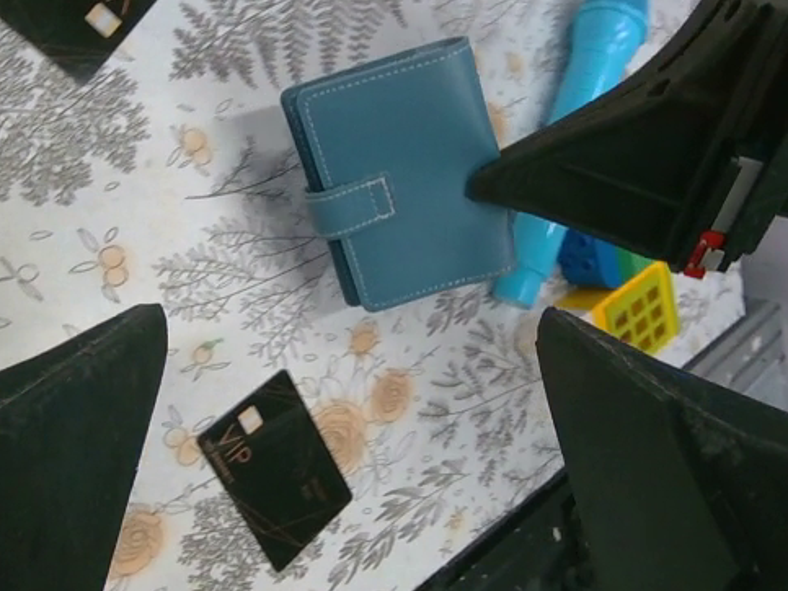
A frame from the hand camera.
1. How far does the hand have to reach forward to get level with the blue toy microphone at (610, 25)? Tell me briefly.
29.0 cm or so.
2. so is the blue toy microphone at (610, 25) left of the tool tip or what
no
